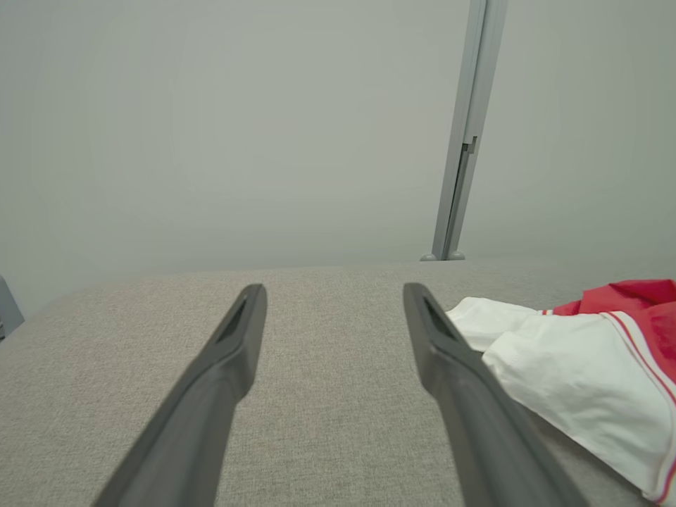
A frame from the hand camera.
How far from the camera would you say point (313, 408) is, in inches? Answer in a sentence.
From the viewpoint of this photo, point (313, 408) is 10.0in away.
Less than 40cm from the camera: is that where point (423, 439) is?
Yes
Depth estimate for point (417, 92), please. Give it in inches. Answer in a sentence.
The range from the camera to point (417, 92) is 26.3in.
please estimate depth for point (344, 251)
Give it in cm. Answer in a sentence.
In this image, the depth of point (344, 251) is roughly 78.8cm.
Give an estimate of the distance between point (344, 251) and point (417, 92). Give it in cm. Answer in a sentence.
Measured in 3D, the distance from point (344, 251) to point (417, 92) is 35.3cm.
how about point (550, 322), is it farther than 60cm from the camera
No
